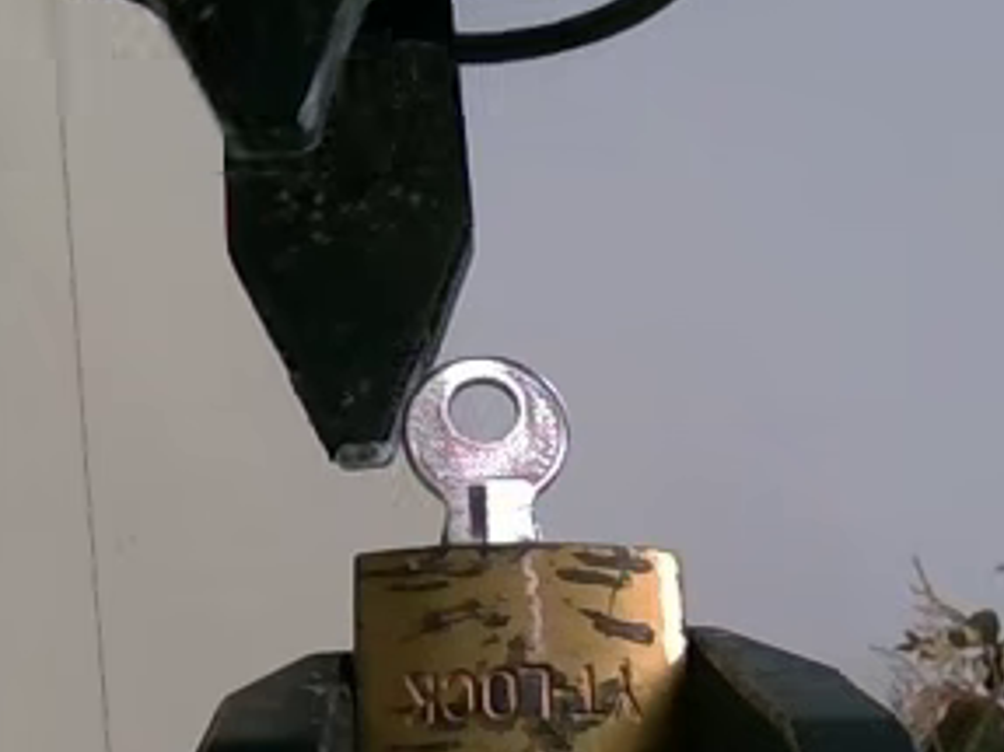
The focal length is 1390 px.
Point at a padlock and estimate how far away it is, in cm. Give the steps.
Position in the image: (519, 666)
Edge pixels: (357, 627), (679, 617)
Apparent span = sqrt((679 - 357)^2 + (627 - 617)^2) = 322 px
True span: about 2.3 cm
Depth = focal length * true span / apparent span = 1390 * 2.3 / 322 = 9.9 cm
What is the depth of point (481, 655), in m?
0.097
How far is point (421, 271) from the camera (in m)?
0.123
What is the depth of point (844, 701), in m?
0.084
